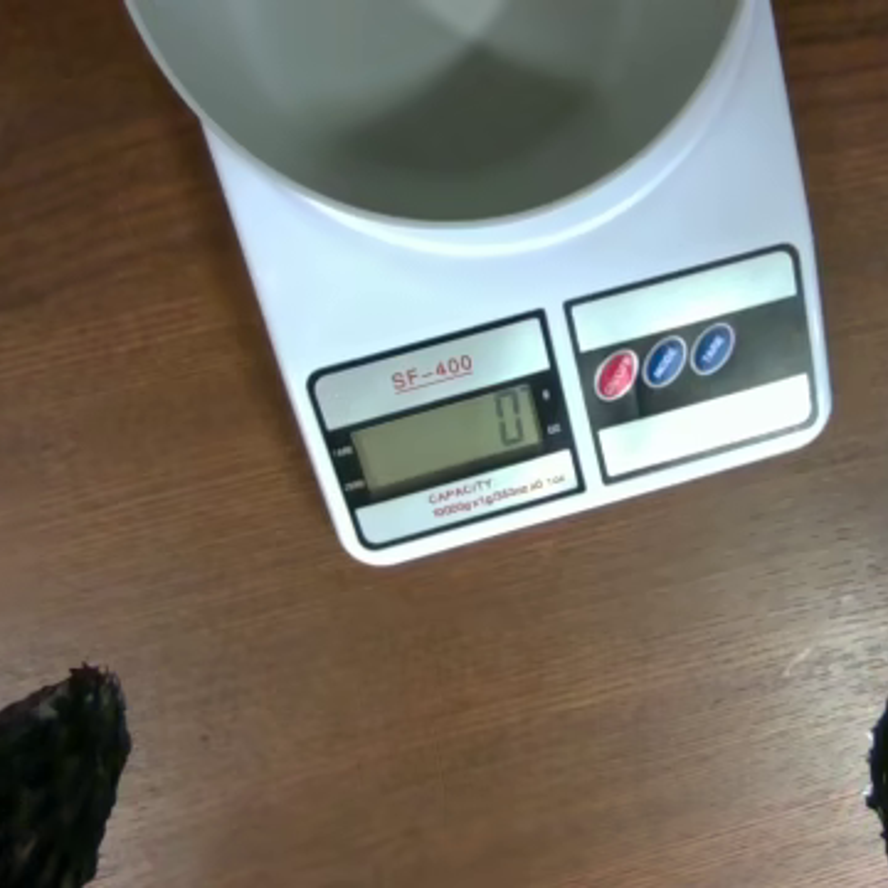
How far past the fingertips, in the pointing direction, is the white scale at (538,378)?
About 14.1 cm.
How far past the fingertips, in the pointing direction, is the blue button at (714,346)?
About 14.9 cm.
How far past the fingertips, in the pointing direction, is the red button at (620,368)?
About 14.5 cm.
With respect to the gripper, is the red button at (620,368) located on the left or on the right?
Confirmed: right.
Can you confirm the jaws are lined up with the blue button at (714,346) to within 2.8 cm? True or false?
false
